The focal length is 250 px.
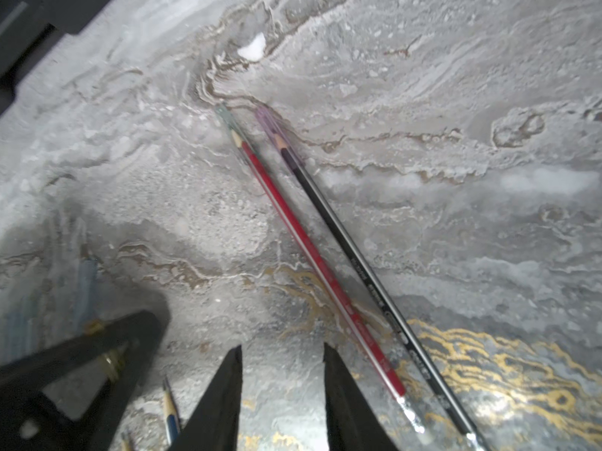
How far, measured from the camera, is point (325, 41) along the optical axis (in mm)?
160

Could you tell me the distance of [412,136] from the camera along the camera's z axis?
13.8 centimetres

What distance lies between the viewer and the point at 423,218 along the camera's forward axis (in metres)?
0.132

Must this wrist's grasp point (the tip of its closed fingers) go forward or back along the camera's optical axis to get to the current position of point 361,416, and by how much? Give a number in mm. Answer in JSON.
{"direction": "back", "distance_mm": 25}

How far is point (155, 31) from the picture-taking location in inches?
8.10

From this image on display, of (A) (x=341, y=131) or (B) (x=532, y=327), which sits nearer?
(B) (x=532, y=327)

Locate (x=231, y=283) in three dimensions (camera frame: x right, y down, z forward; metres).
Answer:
(-0.044, 0.034, 0.156)

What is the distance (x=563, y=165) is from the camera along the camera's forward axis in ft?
0.391

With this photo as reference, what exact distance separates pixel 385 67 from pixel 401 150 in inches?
1.89

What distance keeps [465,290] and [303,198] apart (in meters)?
0.091

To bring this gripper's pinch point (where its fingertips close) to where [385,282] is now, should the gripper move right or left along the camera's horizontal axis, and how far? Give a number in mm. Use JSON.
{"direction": "right", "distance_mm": 48}

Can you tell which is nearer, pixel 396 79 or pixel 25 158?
pixel 396 79

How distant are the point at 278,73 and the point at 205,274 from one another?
133mm

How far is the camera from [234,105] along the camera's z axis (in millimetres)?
172

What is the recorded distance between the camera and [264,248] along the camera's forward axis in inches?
6.02

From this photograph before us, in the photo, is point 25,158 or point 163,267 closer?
point 163,267

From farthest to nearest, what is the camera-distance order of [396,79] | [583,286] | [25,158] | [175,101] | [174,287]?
[25,158] > [175,101] > [174,287] > [396,79] > [583,286]

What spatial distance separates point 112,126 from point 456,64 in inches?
9.93

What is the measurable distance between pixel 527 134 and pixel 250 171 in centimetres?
14.4

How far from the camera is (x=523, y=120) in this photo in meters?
0.125

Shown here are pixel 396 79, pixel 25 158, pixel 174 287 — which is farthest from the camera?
pixel 25 158

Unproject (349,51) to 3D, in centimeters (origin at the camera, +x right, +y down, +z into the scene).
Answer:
(2.9, -9.9, 15.4)

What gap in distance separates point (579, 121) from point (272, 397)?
19.3cm

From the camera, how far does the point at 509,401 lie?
0.114m

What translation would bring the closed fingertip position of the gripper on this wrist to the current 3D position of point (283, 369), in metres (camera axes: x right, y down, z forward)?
(-0.005, 0.025, 0.045)

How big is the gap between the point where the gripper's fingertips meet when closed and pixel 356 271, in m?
0.057

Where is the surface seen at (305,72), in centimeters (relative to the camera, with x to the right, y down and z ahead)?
(0.2, -9.2, 16.1)
